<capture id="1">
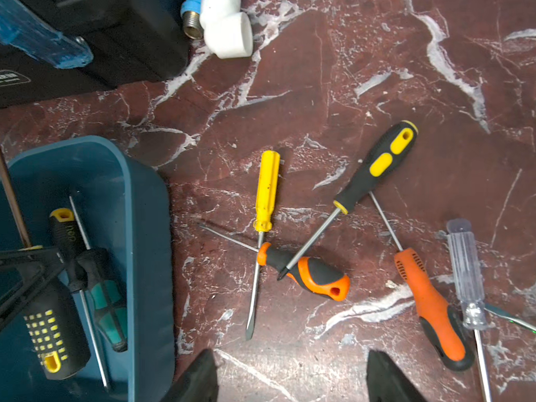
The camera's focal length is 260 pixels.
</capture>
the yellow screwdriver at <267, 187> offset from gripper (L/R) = left by 2.1 centimeters
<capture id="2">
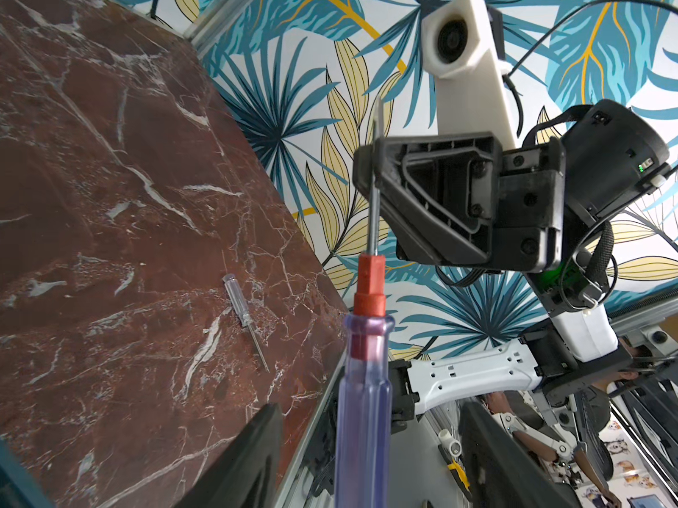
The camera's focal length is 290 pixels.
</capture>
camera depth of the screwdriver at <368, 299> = 9.8 centimeters
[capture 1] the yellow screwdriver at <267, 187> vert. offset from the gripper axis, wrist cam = up by 0.3 centimeters
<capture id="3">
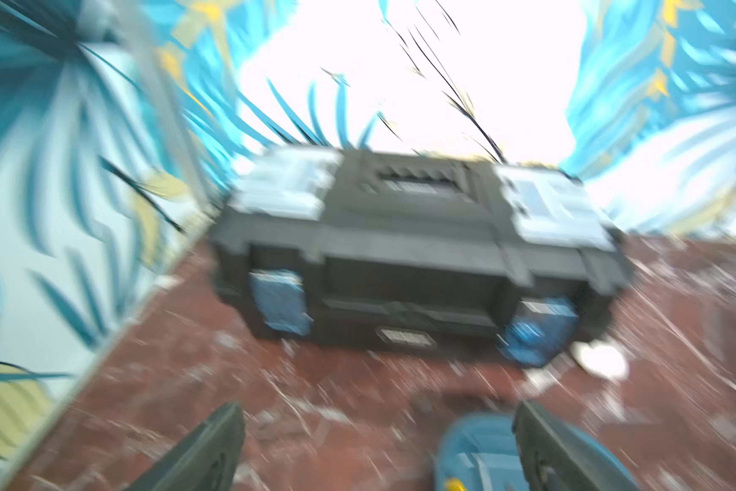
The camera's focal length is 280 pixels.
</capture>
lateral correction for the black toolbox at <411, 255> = right by 3.0 centimeters
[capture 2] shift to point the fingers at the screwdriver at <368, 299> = left by 0.1 centimeters and up by 3.0 centimeters
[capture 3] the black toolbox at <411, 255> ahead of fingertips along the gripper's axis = 16.0 centimeters
